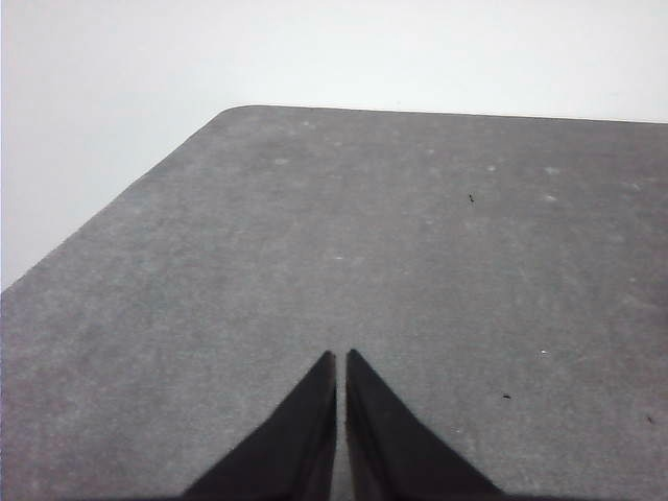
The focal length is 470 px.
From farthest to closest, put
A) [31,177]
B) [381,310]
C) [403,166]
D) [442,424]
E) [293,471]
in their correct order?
[31,177] → [403,166] → [381,310] → [442,424] → [293,471]

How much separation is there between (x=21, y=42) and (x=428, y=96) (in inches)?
23.29

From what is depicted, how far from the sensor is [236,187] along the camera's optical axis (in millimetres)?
481

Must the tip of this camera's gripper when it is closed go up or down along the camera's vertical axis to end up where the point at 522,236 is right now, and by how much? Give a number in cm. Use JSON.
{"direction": "up", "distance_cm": 4.2}

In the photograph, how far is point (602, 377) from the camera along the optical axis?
27.4 cm

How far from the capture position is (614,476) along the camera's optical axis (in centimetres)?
22.3

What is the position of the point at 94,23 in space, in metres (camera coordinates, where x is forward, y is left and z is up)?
(0.665, 0.346, 0.319)

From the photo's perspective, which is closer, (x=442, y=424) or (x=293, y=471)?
(x=293, y=471)

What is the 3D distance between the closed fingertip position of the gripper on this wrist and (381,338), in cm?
17.9

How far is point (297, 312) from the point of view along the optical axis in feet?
1.05

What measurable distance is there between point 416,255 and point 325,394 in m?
0.29

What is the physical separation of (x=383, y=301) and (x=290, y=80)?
46.6 cm

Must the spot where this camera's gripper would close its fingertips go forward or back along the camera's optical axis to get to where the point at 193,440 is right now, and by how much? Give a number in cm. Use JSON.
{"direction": "forward", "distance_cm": 11.4}

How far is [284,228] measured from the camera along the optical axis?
1.359ft

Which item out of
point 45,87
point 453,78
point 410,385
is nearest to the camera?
point 410,385

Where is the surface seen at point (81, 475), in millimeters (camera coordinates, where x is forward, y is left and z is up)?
(221, 121, -104)

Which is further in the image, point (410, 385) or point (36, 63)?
point (36, 63)

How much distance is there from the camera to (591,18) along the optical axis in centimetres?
60.7

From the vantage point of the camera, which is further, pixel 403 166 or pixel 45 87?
pixel 45 87

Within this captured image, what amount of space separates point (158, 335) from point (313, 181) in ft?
0.82

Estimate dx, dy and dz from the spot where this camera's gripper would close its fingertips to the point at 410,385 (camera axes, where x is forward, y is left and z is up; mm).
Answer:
(144, -38, -46)

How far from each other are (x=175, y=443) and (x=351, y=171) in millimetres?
348

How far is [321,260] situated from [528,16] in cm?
46.9

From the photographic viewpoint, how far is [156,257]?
0.37m

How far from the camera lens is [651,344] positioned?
0.976 ft

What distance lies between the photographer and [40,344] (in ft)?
0.96

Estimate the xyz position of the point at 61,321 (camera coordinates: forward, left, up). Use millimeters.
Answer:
(309, 182, -46)
